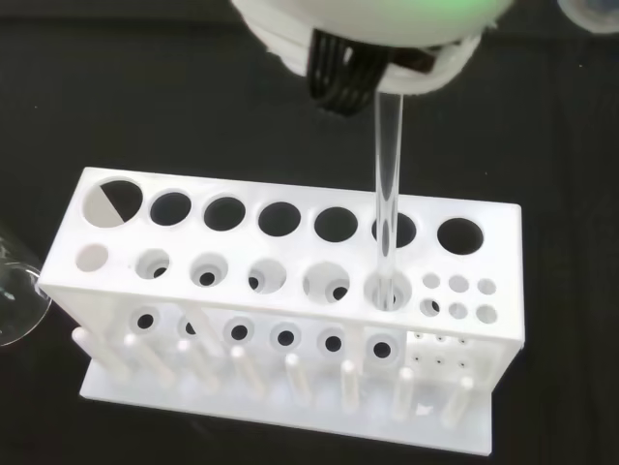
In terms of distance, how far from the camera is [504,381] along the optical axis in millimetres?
338

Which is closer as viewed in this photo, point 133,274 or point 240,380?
point 133,274

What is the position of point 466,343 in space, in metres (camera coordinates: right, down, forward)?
(0.087, 0.062, 0.335)

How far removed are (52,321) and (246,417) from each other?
5.56 inches

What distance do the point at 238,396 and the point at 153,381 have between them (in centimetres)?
5.1

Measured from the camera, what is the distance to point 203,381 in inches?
12.83

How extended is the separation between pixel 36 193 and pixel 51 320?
10.3 cm

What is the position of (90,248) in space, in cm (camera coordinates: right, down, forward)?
(-11.1, 0.8, 29.9)

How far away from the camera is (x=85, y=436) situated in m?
0.336

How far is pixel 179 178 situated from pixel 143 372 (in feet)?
0.392

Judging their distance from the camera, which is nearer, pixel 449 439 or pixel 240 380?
pixel 449 439

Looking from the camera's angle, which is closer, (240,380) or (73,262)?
(73,262)

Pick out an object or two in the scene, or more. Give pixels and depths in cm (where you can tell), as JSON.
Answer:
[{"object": "rack", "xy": [289, 300], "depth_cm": 27.5}, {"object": "rod", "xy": [389, 184]}]

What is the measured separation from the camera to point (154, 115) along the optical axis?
0.457m

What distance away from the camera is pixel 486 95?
447 millimetres

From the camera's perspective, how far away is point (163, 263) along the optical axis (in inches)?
11.85

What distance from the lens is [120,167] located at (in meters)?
0.434

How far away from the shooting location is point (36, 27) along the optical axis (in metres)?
0.516
